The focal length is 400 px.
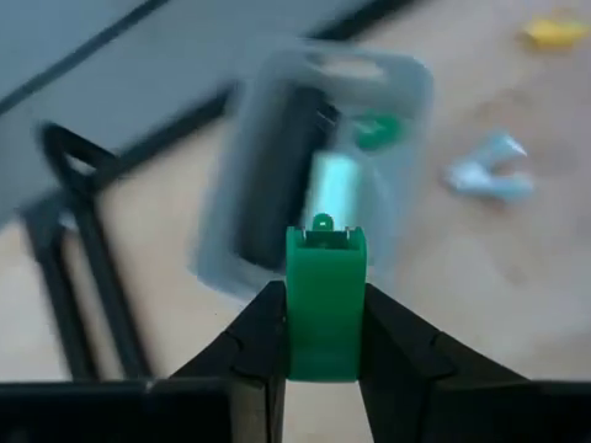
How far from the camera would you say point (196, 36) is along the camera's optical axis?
55.42 inches

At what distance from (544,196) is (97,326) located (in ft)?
1.343

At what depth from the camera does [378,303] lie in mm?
90

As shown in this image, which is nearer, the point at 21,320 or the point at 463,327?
the point at 463,327

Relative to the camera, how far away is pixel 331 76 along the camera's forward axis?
31.4 cm

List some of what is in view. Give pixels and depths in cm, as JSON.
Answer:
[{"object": "pale mint-green stapler", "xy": [334, 188], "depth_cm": 29.7}, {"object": "small bright green block", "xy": [325, 277], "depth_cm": 8.8}]

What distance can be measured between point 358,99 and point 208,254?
18.0 cm

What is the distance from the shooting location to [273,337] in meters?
0.072

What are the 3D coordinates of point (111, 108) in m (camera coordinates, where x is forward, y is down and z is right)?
(1.453, -0.419, -0.686)

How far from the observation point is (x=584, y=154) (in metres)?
0.309

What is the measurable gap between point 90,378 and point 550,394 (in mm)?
411

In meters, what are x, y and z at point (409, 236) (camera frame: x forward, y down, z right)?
(0.331, 0.013, 0.093)

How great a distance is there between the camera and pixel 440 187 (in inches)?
13.02

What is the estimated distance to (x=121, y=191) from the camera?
404 mm

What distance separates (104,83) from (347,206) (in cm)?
150.8

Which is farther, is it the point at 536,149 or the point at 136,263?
the point at 136,263

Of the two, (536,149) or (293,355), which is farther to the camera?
(536,149)

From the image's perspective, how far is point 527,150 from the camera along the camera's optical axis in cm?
31.9
